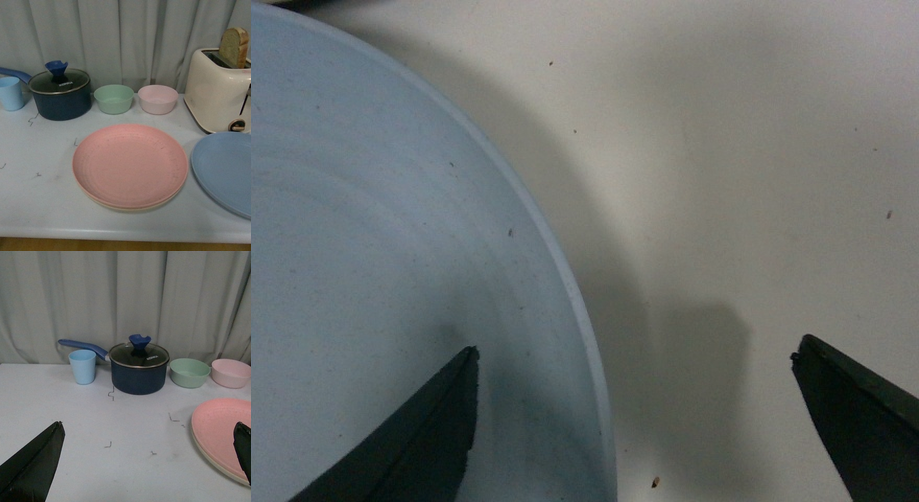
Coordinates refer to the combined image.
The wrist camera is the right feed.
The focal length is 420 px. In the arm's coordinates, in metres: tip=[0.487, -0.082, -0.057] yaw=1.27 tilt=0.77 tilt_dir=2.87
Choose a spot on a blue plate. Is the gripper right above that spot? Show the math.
Blue plate: at (388, 314)
Where the gripper would land: (616, 350)
Error right in the image ≈ -0.059 m
Error up in the image ≈ 0.008 m
Image right, in the arm's axes = (cos(yaw), sin(yaw)) = (cos(1.27), sin(1.27)) = (0.296, 0.955)
Image up, in the arm's axes = (-sin(yaw), cos(yaw)) = (-0.955, 0.296)
Move = error right × image right + error up × image up = -0.059 × (0.296, 0.955) + 0.008 × (-0.955, 0.296) = (-0.025, -0.054) m
Goal = tip + move = (0.487, -0.082) + (-0.025, -0.054) = (0.462, -0.136) m
Distance to move = √((-0.025)² + (-0.054)²) = 0.060 m
Lined up (within 0.02 m)? 0.060 ≥ 0.02, so no
